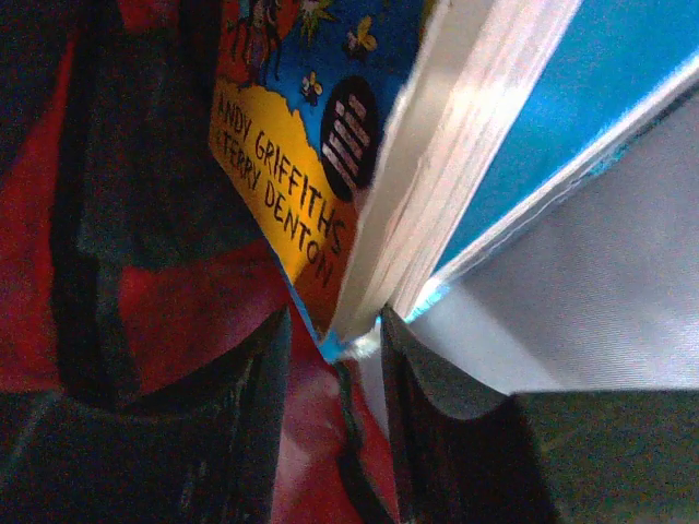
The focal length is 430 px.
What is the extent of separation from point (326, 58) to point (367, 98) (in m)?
0.021

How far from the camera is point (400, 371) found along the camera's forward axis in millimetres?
97

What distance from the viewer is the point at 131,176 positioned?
208 millimetres

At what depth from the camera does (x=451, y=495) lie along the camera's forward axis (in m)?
0.058

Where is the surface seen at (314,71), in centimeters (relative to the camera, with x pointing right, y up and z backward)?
(-1.1, 5.3, -11.8)

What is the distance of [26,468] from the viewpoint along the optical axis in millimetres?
34

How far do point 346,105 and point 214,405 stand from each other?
78 mm

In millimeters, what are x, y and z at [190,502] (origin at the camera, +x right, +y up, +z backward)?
(-24, -36, -63)

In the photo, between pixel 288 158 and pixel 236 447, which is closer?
pixel 236 447

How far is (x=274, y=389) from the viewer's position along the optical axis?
115 millimetres

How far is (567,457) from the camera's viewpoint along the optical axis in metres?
0.031

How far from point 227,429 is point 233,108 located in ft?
0.391

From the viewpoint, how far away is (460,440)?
0.046 metres

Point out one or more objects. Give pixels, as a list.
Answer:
- colourful paperback book [295, 209]

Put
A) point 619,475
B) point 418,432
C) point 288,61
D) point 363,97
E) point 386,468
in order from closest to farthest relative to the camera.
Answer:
point 619,475
point 418,432
point 363,97
point 288,61
point 386,468

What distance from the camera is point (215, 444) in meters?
0.068

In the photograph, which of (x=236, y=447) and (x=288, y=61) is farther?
(x=288, y=61)

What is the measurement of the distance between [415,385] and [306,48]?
0.094 meters
